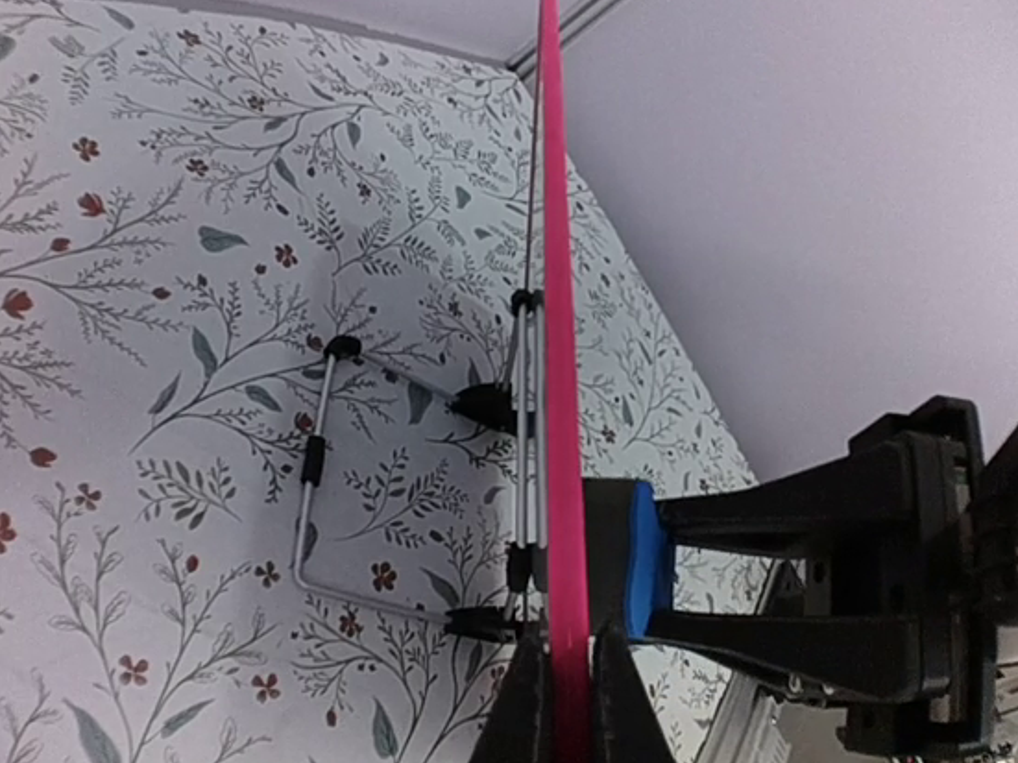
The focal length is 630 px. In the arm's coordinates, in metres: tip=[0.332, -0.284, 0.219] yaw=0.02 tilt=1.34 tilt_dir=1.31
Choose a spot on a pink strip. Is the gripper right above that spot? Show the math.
Pink strip: at (568, 547)
Spot straight below the gripper: (182, 705)
Error right in the picture ≈ -0.005 m (measured parallel to the ground, though from here the point appears right of the landing spot)
Error up in the picture ≈ 0.018 m
Picture right, in the arm's axes = (cos(yaw), sin(yaw)) = (cos(0.02), sin(0.02)) = (1.000, 0.020)
Picture up, in the arm's axes = (-sin(yaw), cos(yaw)) = (-0.020, 1.000)
Move = error right * picture right + error up * picture up = -0.005 * (1.000, 0.020) + 0.018 * (-0.020, 1.000) = (-0.005, 0.018) m
Goal = tip + move = (0.332, -0.284) + (-0.005, 0.018) = (0.327, -0.266) m
Distance to move = sqrt((-0.005)^2 + 0.018^2) = 0.019 m
Lined up (within 0.02 m)? 0.019 < 0.02, so yes
